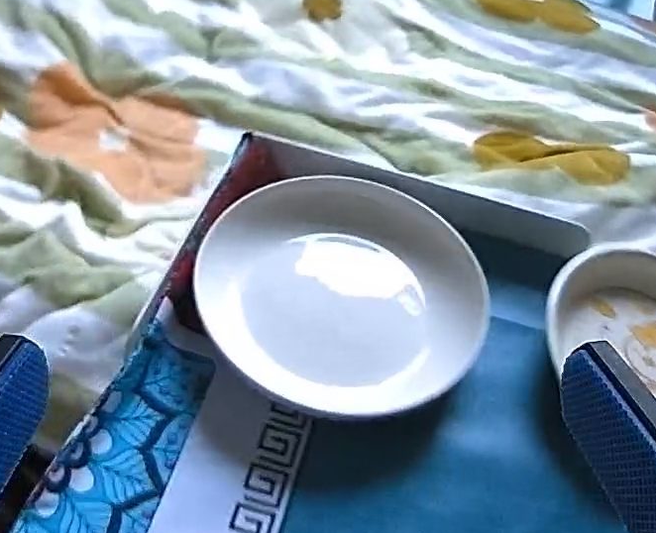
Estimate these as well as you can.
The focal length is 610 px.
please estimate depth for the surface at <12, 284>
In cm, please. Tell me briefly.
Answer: 54.0 cm.
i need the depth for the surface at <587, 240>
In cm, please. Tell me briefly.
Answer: I'd estimate 42.9 cm.
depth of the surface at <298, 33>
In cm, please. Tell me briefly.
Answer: Depth: 90.5 cm.
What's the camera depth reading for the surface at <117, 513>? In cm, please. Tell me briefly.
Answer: 28.9 cm, roughly.
